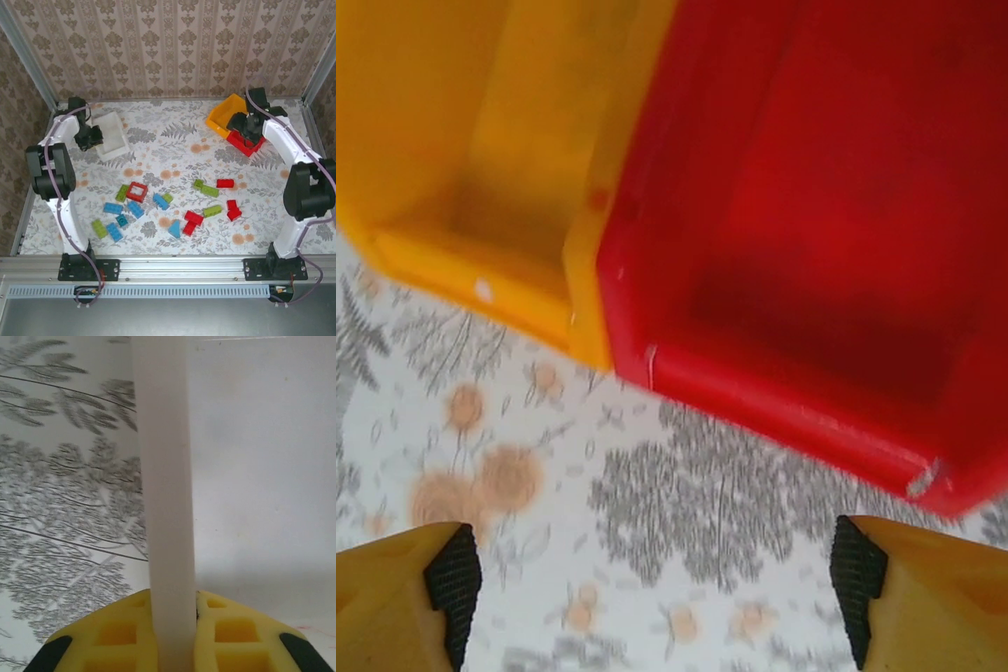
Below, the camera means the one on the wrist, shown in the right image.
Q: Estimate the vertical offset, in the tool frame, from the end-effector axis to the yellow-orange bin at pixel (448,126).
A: Up by 5.5 centimetres
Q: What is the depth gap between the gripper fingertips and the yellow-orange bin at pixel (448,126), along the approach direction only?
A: 17.6 centimetres
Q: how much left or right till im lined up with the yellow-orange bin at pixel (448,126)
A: Left by 8.4 centimetres
